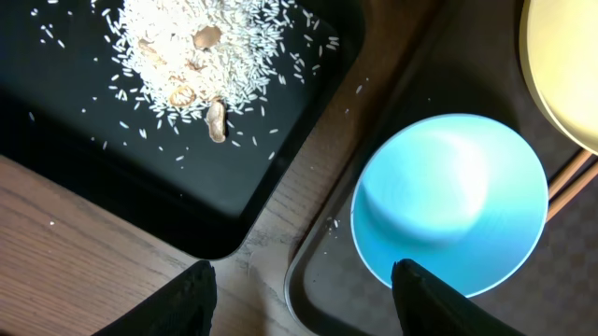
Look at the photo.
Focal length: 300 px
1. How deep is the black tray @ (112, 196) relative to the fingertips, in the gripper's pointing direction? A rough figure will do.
Approx. 10 centimetres
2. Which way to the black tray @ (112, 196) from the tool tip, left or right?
Left
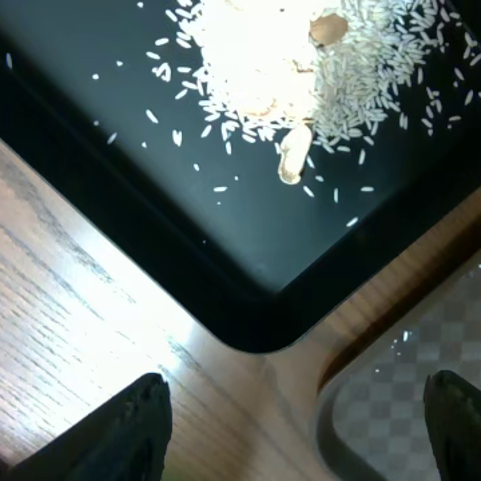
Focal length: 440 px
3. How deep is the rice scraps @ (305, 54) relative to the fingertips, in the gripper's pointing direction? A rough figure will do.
Approx. 14 centimetres
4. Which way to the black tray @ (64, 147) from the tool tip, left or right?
Left
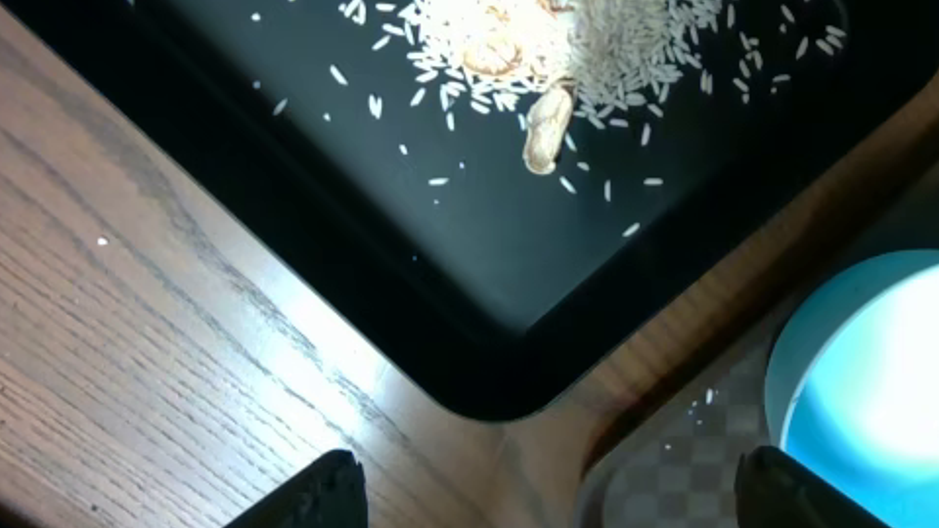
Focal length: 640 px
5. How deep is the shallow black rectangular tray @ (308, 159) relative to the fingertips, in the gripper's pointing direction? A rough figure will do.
Approx. 13 centimetres
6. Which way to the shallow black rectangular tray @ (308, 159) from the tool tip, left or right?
Left
